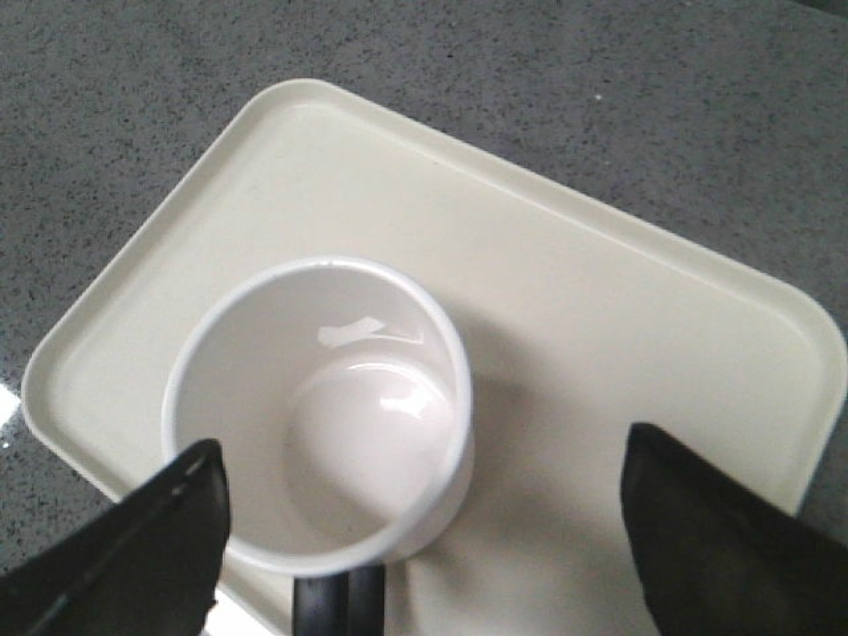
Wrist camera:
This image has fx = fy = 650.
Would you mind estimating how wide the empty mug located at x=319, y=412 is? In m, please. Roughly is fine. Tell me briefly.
The empty mug located at x=319, y=412 measures 0.10 m across.
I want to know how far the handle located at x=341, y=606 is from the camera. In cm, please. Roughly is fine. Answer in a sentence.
From the lens, the handle located at x=341, y=606 is about 21 cm away.
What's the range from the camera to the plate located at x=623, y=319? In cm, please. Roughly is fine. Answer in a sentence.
From the viewpoint of this photo, the plate located at x=623, y=319 is 28 cm away.
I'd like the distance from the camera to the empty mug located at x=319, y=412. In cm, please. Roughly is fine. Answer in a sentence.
The empty mug located at x=319, y=412 sits 28 cm from the camera.
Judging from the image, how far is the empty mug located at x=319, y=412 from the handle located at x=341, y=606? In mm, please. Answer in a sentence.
The distance of the empty mug located at x=319, y=412 from the handle located at x=341, y=606 is about 91 mm.
